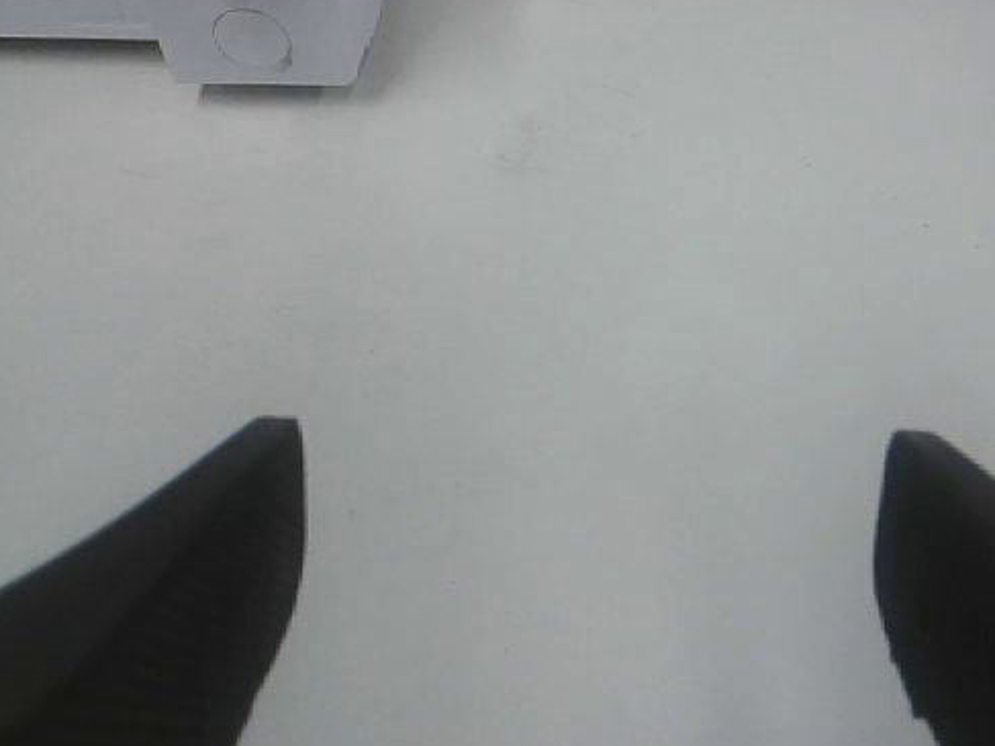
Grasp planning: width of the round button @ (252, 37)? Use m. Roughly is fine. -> Somewhere near 0.04 m.
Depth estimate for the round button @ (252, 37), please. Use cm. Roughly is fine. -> I'd estimate 50 cm.
